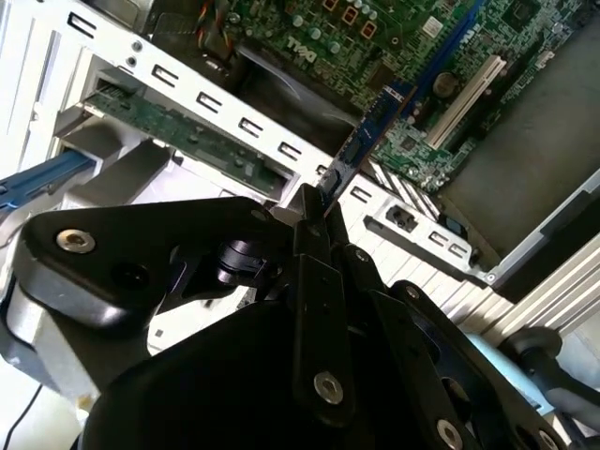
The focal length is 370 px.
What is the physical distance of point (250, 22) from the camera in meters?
0.29

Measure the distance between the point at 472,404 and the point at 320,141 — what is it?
14.1cm

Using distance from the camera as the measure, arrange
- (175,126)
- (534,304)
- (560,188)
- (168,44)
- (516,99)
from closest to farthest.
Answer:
(168,44) → (560,188) → (175,126) → (516,99) → (534,304)

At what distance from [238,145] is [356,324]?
0.877ft

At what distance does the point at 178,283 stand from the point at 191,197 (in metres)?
0.30

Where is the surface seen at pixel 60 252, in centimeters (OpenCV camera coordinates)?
(-4.4, 0.5, 6.7)

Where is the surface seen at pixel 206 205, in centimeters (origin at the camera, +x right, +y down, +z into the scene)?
(-2.6, -0.5, 10.3)

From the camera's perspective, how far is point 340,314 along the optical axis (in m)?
0.08

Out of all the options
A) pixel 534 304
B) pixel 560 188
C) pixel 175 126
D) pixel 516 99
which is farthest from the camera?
pixel 534 304

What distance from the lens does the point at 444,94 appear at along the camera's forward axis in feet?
1.04

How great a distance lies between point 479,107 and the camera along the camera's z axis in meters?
0.32

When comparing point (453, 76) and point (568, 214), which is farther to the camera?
point (453, 76)

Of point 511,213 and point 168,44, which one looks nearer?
point 168,44

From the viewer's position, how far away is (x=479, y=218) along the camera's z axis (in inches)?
11.79

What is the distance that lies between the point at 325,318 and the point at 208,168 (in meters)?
0.23

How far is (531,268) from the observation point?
0.22 m

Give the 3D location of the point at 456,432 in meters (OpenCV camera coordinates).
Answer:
(0.028, 0.037, 0.065)

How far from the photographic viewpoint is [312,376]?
0.06 meters

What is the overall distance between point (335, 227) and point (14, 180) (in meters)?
0.24

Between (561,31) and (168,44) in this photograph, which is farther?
(561,31)

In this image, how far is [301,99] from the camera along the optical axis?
187 millimetres

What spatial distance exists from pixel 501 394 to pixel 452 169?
0.989ft

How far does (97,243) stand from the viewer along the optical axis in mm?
74
